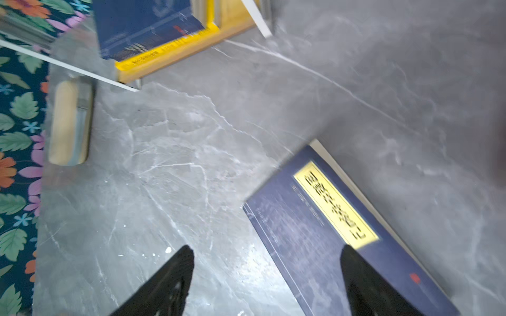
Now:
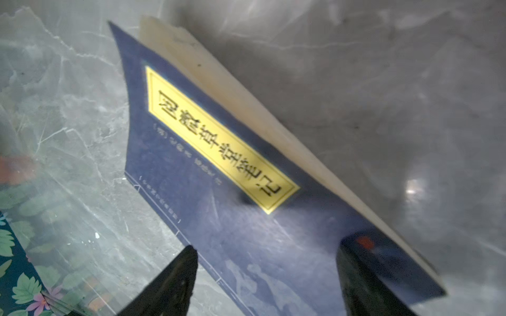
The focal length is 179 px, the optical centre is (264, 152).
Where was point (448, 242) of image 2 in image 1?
[453, 277]
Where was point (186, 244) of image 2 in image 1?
[278, 264]
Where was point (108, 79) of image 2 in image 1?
[252, 147]
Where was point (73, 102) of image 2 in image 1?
[211, 150]
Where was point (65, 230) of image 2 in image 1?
[127, 240]
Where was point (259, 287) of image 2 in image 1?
[333, 302]
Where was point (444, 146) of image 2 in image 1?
[447, 225]
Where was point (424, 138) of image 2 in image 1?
[438, 220]
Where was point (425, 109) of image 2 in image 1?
[437, 207]
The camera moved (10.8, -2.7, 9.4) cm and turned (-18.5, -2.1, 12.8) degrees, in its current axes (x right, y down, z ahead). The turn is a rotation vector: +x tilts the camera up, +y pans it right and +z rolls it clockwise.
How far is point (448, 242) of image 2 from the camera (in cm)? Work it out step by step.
Match in image 1: (453, 277)
Lens distortion: small, but non-square pixels can throw off triangulation
Depth ≈ 8.0 cm
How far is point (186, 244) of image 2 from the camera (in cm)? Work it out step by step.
Match in image 1: (278, 264)
Lens distortion: small, but non-square pixels can throw off triangulation
Depth ≈ 14.5 cm
